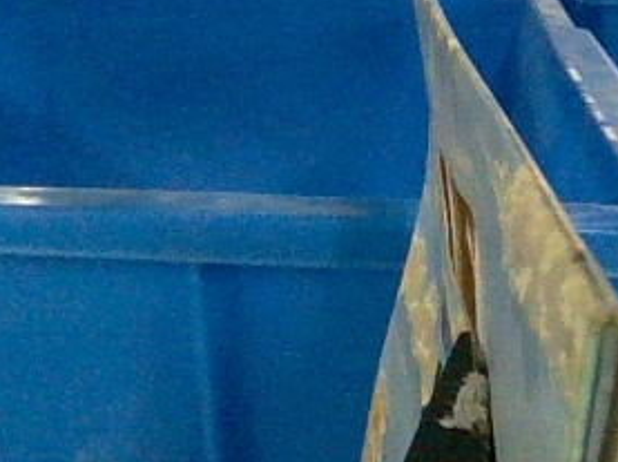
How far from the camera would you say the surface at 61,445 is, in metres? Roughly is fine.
Approximately 0.29 m.
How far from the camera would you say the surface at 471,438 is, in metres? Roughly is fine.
Approximately 0.08 m.
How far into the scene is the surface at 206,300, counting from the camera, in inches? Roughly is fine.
Approximately 10 in.
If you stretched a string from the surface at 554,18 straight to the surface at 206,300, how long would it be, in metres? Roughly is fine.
Approximately 0.27 m.
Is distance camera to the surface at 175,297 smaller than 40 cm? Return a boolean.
True
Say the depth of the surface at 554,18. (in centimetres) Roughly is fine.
Approximately 44 cm.
